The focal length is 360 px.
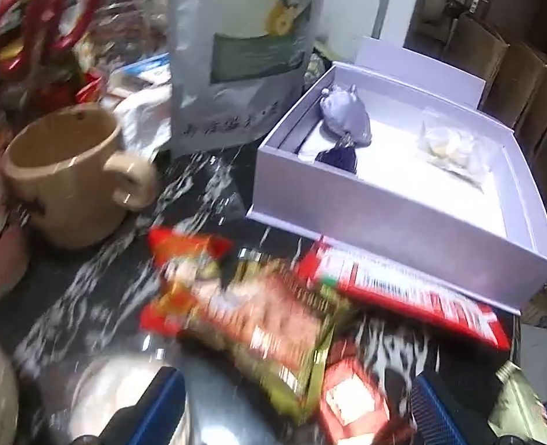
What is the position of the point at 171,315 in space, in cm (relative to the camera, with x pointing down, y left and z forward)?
(4.6, 5.2, 17.1)

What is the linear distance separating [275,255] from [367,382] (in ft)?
0.349

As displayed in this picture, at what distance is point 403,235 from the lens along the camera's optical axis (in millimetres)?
221

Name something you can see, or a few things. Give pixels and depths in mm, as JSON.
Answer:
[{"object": "red snack packets", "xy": [250, 320], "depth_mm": 151}]

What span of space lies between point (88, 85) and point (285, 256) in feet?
0.702

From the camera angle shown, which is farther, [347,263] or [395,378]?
[347,263]

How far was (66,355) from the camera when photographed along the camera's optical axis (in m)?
0.170

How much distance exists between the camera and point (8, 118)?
0.216 metres

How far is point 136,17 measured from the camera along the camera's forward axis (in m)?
0.359

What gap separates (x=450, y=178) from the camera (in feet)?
1.096

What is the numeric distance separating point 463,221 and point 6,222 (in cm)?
28.2

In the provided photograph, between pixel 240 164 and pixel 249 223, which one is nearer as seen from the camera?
pixel 249 223

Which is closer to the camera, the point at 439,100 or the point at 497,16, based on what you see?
the point at 439,100

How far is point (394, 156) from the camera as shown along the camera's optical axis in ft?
1.127

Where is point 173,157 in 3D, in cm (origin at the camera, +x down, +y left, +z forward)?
(-5.9, 8.8, 30.5)

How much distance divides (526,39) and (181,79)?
3502mm

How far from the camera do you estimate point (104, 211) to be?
8.47 inches

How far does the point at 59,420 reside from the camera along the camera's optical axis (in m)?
0.143
